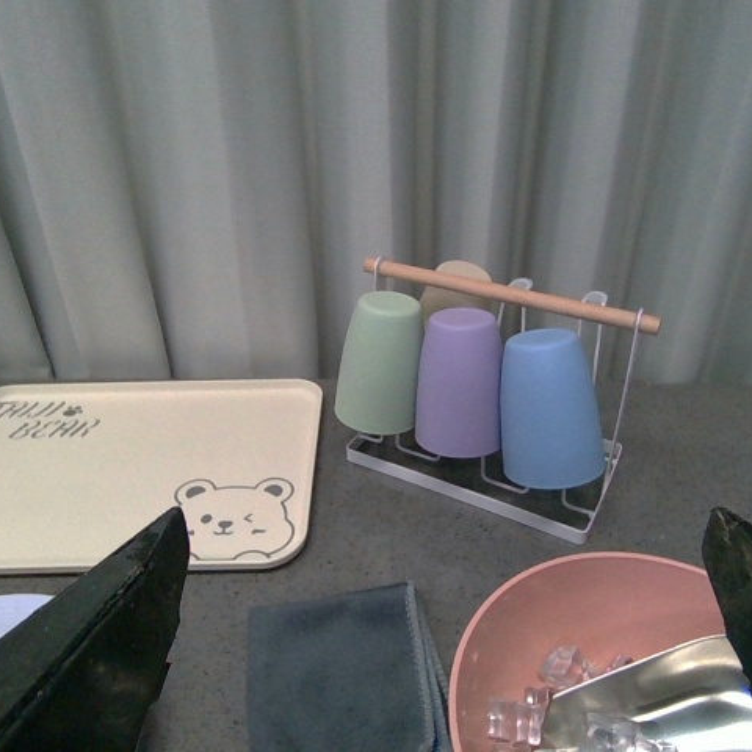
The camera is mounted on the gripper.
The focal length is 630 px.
Approach-axis distance from fingertips to the pink bowl at (633, 603), please. Use centimetres.
=> 17.6
Is the pink bowl at (633, 603) right of the gripper or left of it?
=> right
How far off is the grey cloth at (347, 674) from whoever took this picture, in centimetres?
=> 39.5
Which way is the grey cloth at (347, 674) from the fingertips, left or right, and how far, in centimetres?
=> left by 3.0
For alignment with the pink bowl at (633, 603), how much vertical motion in the tool frame does the gripper need, in centimetres?
=> down by 22.6
